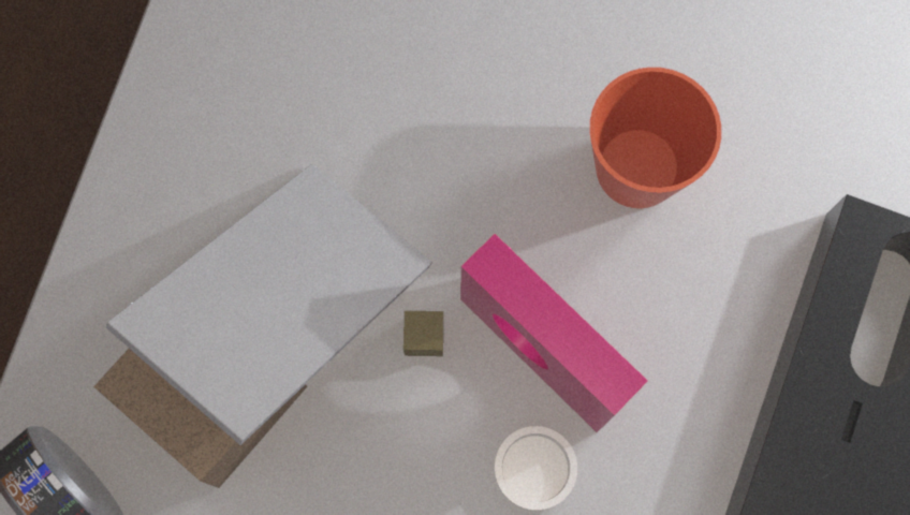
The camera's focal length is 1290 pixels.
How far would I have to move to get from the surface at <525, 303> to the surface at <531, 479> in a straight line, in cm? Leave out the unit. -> 13.1
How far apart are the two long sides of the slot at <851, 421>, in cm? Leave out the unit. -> 0.6
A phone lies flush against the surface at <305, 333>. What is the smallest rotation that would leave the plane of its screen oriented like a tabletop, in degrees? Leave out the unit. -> 29
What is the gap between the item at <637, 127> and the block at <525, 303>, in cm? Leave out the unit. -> 7.9
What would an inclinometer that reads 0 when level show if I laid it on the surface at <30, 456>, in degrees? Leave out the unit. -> 26
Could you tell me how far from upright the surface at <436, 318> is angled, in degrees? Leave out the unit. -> 90
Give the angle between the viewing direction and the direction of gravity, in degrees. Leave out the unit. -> 14
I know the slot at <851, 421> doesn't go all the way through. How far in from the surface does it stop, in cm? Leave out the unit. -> 0.8
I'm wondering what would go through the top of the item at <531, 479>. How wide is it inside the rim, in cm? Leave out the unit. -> 4.3
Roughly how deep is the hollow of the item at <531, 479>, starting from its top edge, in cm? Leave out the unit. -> 1.0
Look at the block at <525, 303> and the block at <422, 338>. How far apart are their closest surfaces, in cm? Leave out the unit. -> 1.6
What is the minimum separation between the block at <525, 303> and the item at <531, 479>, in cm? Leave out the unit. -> 1.9
